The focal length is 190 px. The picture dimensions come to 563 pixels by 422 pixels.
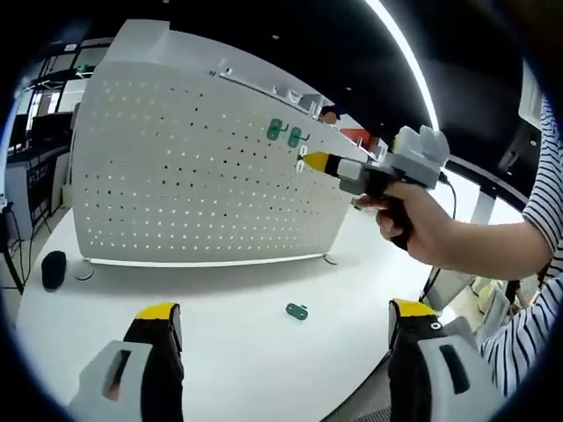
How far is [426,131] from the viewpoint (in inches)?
5.88

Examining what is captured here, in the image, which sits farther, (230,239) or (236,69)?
(236,69)

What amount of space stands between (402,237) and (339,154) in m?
0.32

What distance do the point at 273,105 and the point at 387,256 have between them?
868 mm

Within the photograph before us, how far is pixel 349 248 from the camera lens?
780 mm

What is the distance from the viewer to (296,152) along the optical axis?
386 millimetres

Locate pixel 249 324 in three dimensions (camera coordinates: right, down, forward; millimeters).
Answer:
(-58, 185, 278)

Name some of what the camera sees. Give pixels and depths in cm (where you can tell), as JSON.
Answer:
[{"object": "white table", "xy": [229, 343], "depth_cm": 22.9}, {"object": "spare green hook", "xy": [296, 310], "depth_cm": 32.6}, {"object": "striped sleeve", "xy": [540, 220]}, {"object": "white perforated mounting plate", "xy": [176, 166], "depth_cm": 26.6}, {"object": "dark mouse", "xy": [53, 267]}]

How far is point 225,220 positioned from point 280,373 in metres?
0.30

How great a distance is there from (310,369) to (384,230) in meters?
0.24

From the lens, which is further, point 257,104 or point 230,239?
point 230,239

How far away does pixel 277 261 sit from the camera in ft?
1.66

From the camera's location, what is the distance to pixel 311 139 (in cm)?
39.2

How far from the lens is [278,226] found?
45.2cm

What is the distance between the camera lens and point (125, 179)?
220 mm

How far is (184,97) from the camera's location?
220mm

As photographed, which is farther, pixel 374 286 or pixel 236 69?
pixel 236 69

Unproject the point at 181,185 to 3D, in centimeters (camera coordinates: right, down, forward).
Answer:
(-17.6, -5.3, 28.6)
